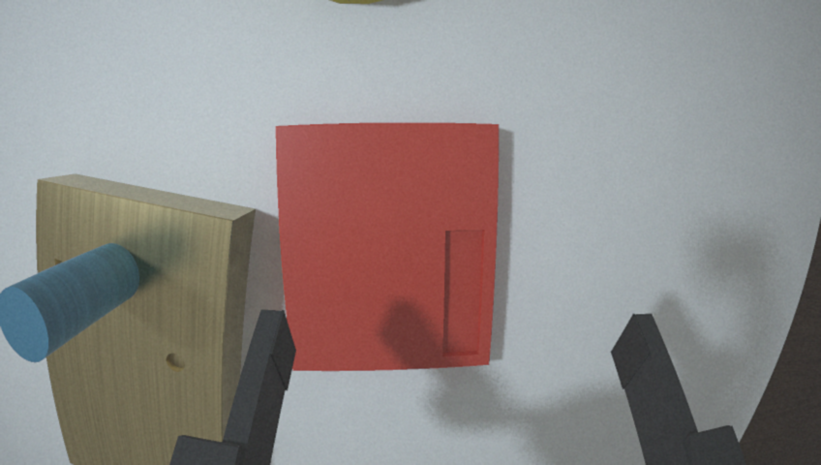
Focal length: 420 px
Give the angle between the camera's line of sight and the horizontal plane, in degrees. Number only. 78
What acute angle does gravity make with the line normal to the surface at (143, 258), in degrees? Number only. 0
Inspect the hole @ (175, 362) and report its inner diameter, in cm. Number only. 1.0
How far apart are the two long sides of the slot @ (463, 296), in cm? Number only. 1.7
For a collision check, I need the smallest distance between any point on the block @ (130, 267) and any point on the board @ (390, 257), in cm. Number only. 1.4
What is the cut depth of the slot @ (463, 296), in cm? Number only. 0.4
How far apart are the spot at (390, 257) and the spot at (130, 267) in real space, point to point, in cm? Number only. 11.2
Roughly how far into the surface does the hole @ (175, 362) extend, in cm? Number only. 0.4
